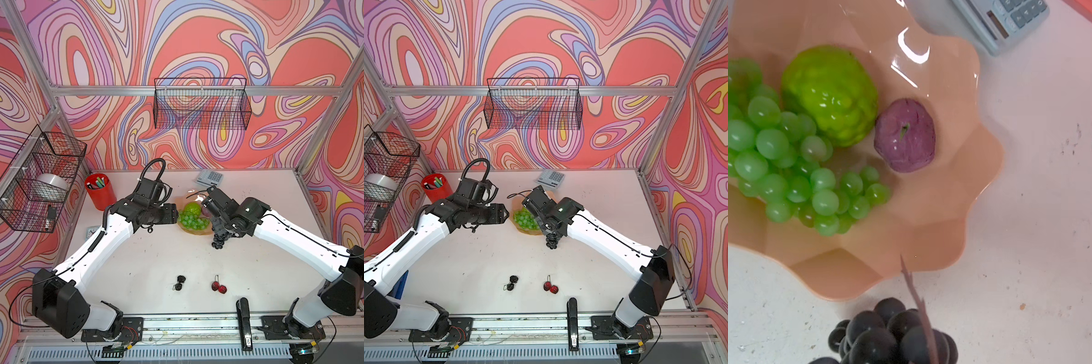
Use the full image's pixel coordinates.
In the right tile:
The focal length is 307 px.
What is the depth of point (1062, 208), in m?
0.38
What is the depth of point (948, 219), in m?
0.28
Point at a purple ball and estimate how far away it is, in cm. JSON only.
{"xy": [904, 135], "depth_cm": 26.0}
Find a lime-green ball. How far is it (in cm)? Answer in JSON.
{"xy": [830, 93], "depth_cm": 22.9}
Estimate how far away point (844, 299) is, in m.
0.22
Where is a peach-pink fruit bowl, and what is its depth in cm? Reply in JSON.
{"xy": [824, 282], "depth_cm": 22.8}
